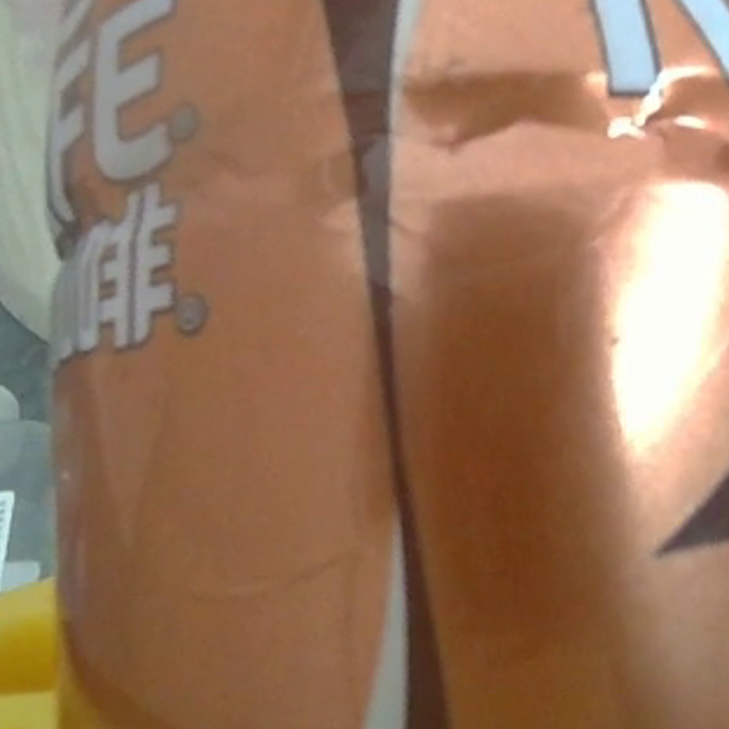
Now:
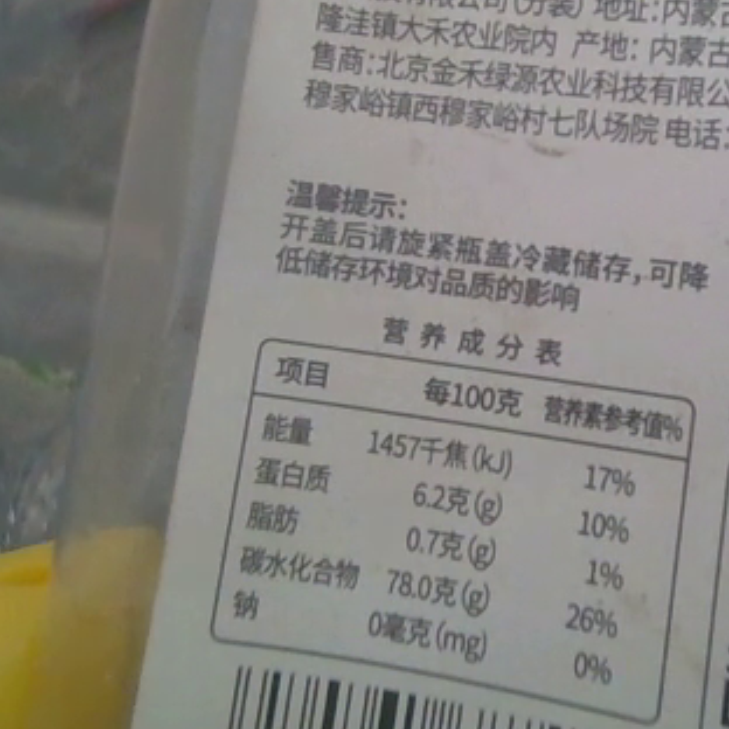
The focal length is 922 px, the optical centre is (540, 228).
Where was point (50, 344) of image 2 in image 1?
out of view
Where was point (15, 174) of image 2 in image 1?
out of view
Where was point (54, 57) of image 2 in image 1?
out of view
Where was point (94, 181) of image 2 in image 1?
out of view
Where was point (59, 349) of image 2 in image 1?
out of view
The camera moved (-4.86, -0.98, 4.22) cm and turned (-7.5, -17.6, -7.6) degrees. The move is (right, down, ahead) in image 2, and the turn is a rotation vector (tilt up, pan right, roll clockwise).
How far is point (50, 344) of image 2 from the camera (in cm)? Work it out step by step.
Same point in image 1: out of view, so can't triangulate
Depth ~ 34.4 cm
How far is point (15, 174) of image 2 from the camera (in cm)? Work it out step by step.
Same point in image 1: out of view, so can't triangulate
Depth ~ 39.6 cm
